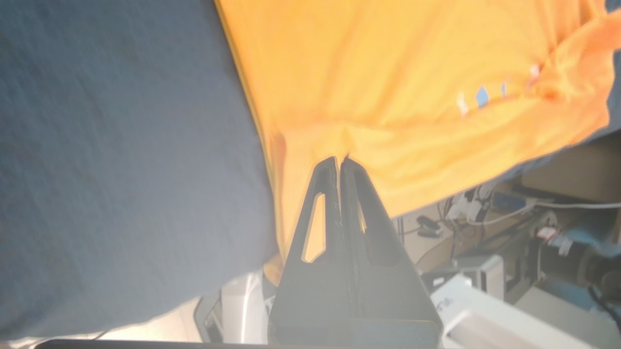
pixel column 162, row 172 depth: 7.6 in
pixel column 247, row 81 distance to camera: 7.9 in
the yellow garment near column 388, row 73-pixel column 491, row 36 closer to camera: the yellow garment near column 388, row 73
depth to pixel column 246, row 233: 9.5 in
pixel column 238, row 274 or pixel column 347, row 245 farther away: pixel column 238, row 274
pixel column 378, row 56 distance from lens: 10.2 in
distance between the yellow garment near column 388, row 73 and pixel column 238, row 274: 8.4 in
